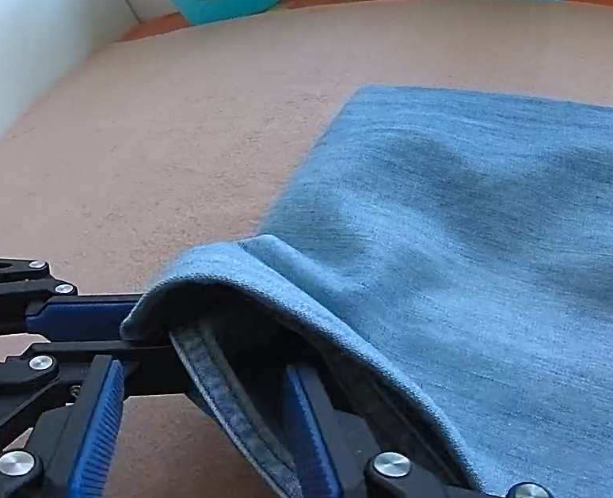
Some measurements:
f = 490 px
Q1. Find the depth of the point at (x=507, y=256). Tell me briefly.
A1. It's roughly 0.179m from the lens.

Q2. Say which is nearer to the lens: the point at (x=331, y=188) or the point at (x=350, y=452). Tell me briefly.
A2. The point at (x=350, y=452) is closest.

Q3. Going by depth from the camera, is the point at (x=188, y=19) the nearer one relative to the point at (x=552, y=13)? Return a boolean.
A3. false

